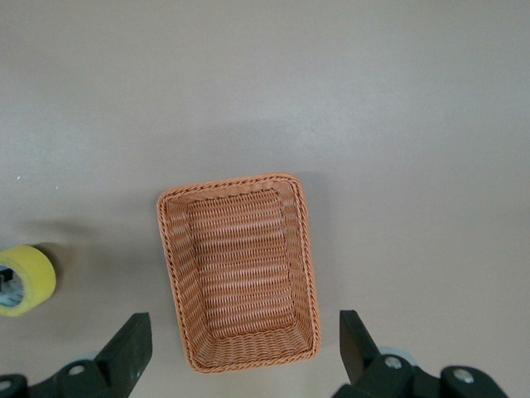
In this image, is the dark wicker basket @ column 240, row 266 less than 10 inches from the tips of the fingers? Return a boolean.
false
